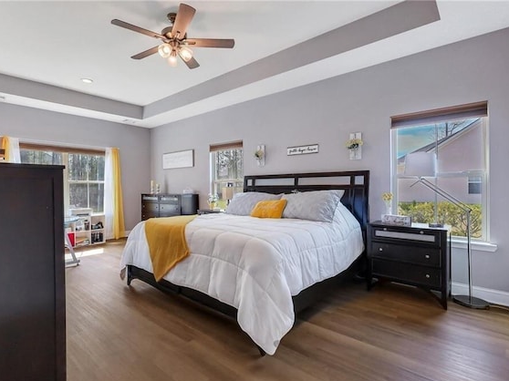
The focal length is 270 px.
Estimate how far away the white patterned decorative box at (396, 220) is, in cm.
301.8
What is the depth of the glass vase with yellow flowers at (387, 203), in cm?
327.5
